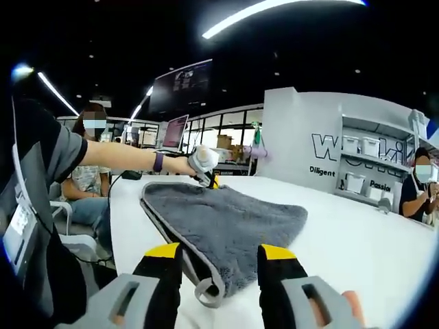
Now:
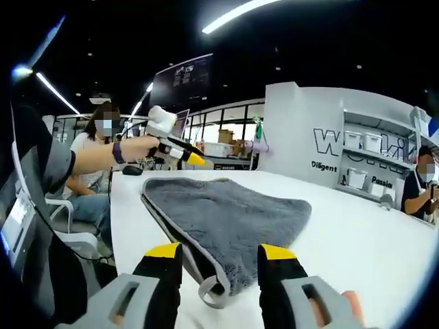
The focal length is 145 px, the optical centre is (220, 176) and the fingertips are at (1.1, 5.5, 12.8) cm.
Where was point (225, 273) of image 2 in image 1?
[220, 275]
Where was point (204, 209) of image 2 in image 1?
[202, 214]
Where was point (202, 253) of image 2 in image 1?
[199, 256]
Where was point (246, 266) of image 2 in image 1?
[241, 270]
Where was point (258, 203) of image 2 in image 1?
[255, 209]
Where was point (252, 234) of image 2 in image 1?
[249, 239]
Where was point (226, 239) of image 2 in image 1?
[222, 244]
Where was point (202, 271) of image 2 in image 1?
[198, 273]
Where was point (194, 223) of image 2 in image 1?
[191, 228]
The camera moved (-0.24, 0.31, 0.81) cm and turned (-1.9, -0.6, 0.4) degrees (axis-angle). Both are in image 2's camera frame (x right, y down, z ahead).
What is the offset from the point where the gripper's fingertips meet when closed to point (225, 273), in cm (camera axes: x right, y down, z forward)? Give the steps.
Match in image 1: (220, 275)
Lens distortion: too large to triangulate
Estimated depth ≈ 11.5 cm
Right of the camera ≈ 0.5 cm
Down from the camera ≈ 9.2 cm
Offset = (right, down, depth) − fingertips = (0.5, 9.2, 11.5) − (1.1, 5.5, 12.8) = (-0.6, 3.7, -1.3) cm
Between the fingers? no
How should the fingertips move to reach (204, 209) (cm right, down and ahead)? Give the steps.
Match in image 1: (202, 214)
Lens distortion: small
Corrected for the turn = (202, 214) rotated by (1.9, 0.6, -0.4) degrees = (204, 209)
Parallax in x = 204 − 204 = 0 px, too small to triangulate
Estimated depth ≈ 26.4 cm
Right of the camera = (x − centre x) × depth / focal length = (204 − 220) × 26.4 / 145 = -2.9 cm
Down from the camera = (y − centre y) × depth / focal length = (209 − 176) × 26.4 / 145 = 6.0 cm
Offset = (right, down, depth) − fingertips = (-2.9, 6.0, 26.4) − (1.1, 5.5, 12.8) = (-4.0, 0.5, 13.6) cm
Between the fingers? no
